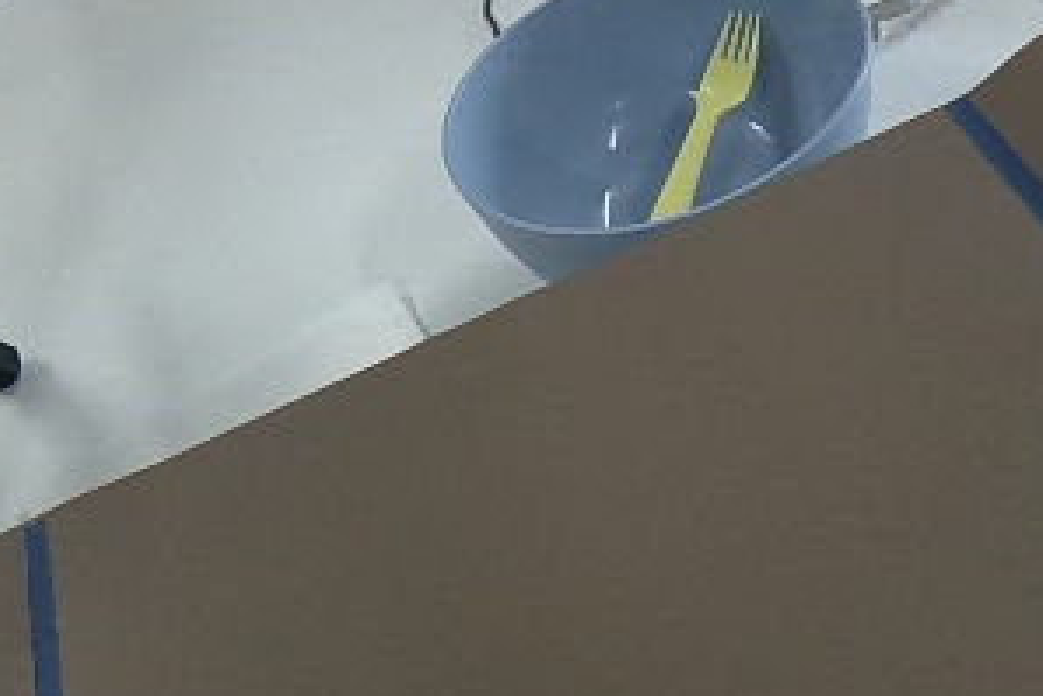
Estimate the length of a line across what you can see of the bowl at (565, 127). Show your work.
Real size ≈ 19.5 cm
Opposite edges: (455, 185), (855, 0)
Size in pixels = √((855 − 455)² + (185 − 0)²) = 441 px
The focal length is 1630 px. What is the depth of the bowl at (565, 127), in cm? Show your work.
Depth = focal length × real size / size in pixels = 1630 × 19.5 / 441 = 72.1 cm
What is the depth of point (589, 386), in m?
0.596
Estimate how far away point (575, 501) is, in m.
0.564
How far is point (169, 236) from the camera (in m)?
0.906
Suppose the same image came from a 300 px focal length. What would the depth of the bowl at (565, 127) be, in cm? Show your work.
Depth = focal length × real size / size in pixels = 300 × 19.5 / 441 = 13.3 cm
